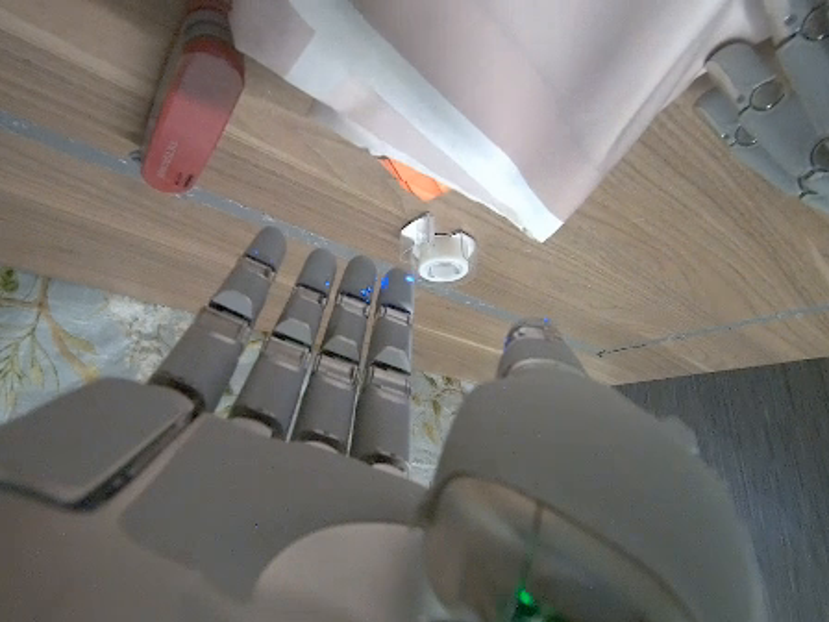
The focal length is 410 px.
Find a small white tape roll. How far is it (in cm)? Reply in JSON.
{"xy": [445, 250], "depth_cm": 33.8}
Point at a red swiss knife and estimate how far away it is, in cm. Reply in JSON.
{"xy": [195, 89], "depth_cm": 19.0}
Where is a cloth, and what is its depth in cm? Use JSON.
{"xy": [496, 84], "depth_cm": 16.2}
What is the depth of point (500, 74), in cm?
15.9
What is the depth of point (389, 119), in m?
0.196
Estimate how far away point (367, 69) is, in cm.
17.5
